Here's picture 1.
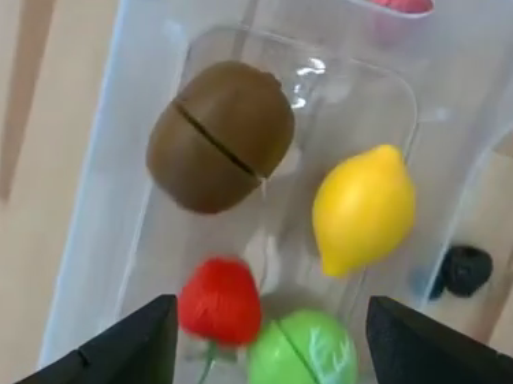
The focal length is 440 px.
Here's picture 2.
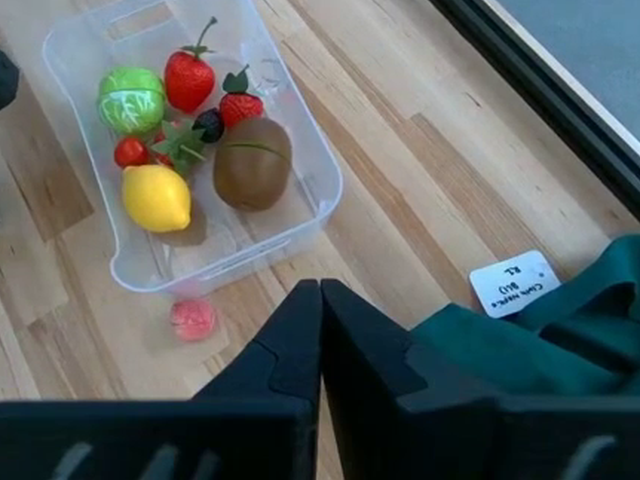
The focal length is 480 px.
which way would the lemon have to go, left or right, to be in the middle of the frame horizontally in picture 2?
right
